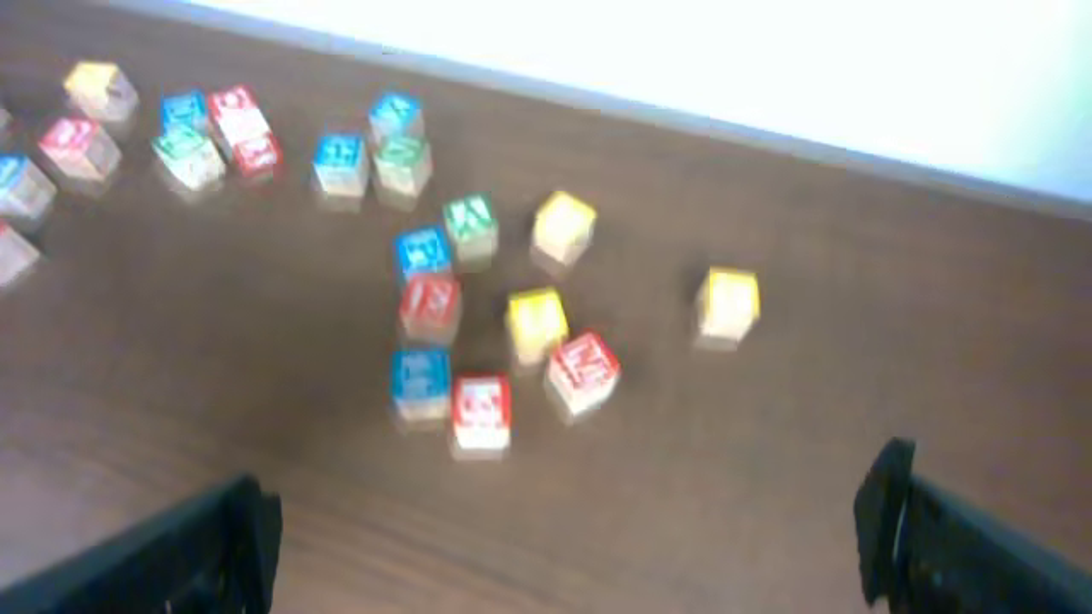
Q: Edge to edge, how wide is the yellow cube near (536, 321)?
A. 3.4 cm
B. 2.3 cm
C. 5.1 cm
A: A
